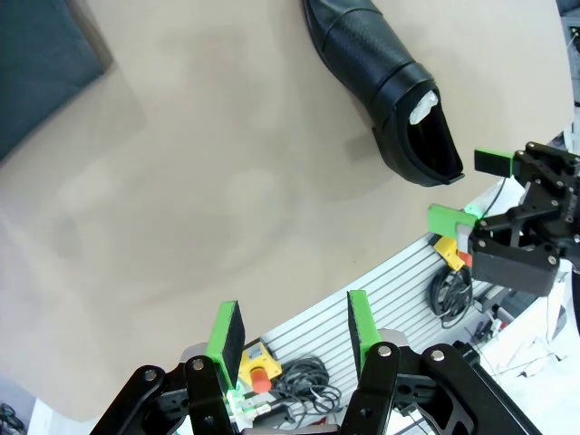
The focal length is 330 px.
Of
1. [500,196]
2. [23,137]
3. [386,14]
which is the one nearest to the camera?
[23,137]

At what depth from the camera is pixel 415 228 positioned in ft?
1.526

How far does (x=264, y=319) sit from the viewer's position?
45.2cm

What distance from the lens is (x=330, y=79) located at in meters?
0.345

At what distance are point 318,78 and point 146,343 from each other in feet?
1.350

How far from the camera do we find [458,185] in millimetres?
459

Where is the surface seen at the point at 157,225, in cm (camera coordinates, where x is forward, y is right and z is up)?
(35.5, -15.4, -0.2)

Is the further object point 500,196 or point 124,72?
point 500,196

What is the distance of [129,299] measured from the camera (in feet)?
1.246

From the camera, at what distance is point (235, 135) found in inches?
13.43

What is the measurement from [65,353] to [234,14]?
0.505 meters

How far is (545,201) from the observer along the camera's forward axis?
0.179 metres

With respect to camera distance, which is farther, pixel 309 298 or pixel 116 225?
pixel 309 298

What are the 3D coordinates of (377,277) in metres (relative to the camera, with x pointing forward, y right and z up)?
(0.663, 0.177, -0.113)

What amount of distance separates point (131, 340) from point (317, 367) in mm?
451

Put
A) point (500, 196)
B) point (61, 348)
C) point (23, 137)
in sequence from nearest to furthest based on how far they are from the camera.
point (23, 137)
point (61, 348)
point (500, 196)

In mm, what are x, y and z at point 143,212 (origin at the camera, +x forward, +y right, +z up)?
(344, -167, 12)

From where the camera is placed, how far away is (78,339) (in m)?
0.379

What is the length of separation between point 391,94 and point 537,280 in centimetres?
21.0

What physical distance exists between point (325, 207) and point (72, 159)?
30.6 centimetres

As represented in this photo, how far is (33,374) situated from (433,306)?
0.832m

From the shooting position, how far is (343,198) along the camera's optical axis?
410 millimetres

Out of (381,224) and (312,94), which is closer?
(312,94)
